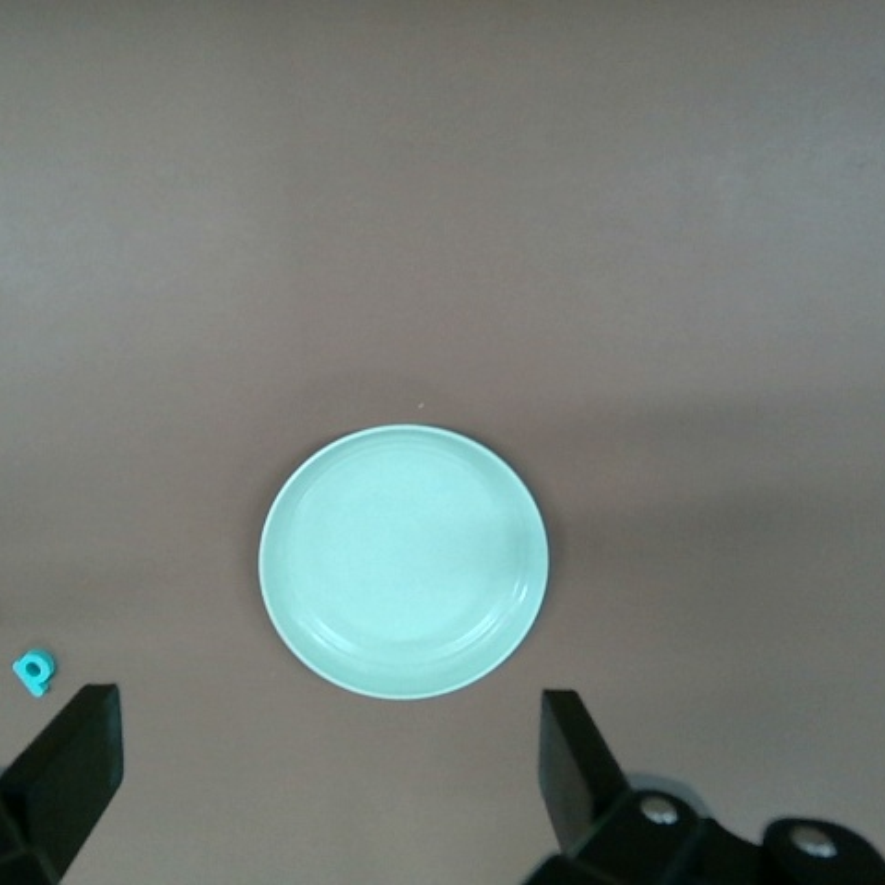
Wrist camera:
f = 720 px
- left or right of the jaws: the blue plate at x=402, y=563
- right
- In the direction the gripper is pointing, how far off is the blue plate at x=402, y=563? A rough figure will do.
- 34 centimetres
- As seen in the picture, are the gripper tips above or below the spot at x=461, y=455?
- below
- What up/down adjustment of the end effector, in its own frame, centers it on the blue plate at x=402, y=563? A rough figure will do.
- 6 centimetres down
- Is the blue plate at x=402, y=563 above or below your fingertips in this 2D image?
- above
